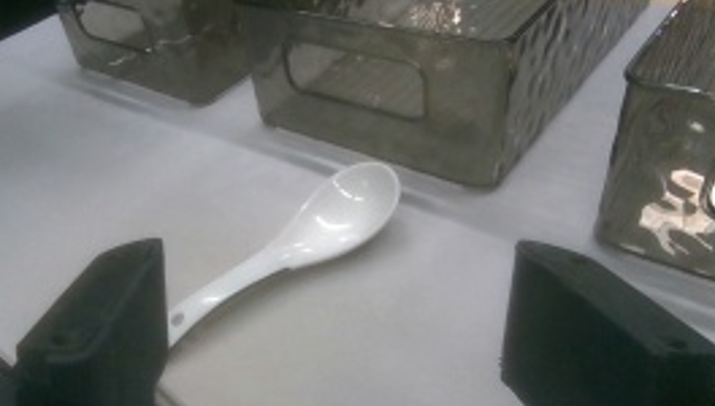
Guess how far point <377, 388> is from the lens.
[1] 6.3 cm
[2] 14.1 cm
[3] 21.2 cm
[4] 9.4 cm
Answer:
[3]
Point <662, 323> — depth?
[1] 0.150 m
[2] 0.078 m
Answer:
[2]
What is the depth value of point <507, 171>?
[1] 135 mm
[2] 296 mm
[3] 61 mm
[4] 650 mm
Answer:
[2]
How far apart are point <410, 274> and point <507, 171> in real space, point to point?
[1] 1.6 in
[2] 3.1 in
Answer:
[2]
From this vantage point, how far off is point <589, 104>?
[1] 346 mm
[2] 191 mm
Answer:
[1]
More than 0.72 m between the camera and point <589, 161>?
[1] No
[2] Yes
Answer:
[1]
